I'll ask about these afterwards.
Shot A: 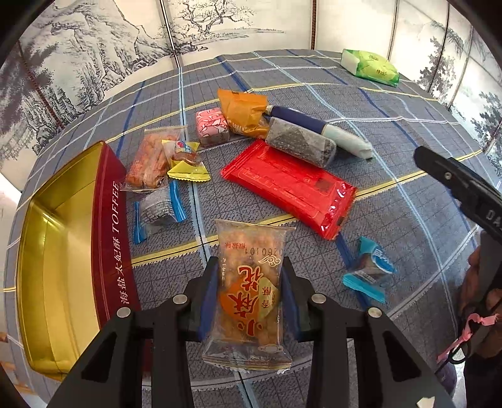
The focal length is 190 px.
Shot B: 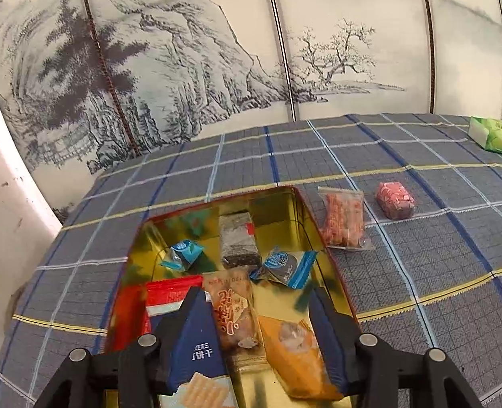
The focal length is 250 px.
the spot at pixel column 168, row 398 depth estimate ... 124 mm
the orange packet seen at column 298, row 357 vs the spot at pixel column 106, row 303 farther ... the spot at pixel column 106, row 303
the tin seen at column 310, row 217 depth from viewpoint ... 215 mm
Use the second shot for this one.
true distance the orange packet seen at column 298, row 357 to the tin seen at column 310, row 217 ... 120 mm
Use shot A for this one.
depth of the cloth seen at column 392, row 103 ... 252 mm
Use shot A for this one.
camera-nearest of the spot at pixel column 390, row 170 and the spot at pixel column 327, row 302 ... the spot at pixel column 327, row 302
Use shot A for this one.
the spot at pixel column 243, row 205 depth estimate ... 164 mm
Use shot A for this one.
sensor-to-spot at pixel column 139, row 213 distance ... 152 mm
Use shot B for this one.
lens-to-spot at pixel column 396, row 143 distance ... 413 mm
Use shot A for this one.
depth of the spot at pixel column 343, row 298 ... 120 mm
